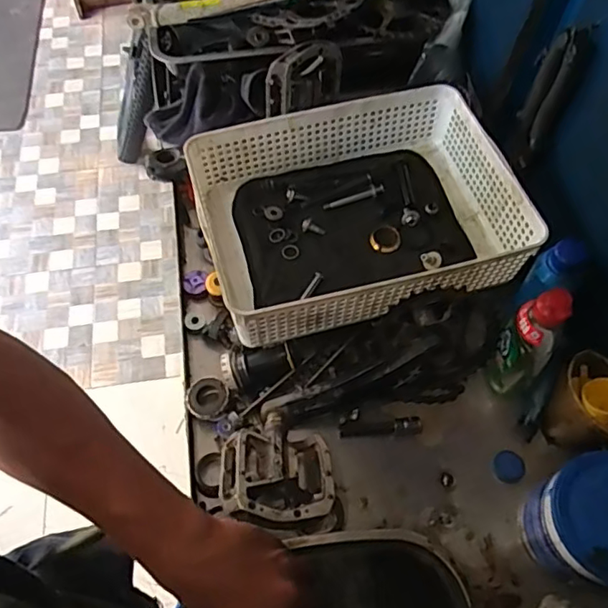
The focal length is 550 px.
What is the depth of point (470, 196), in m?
0.574
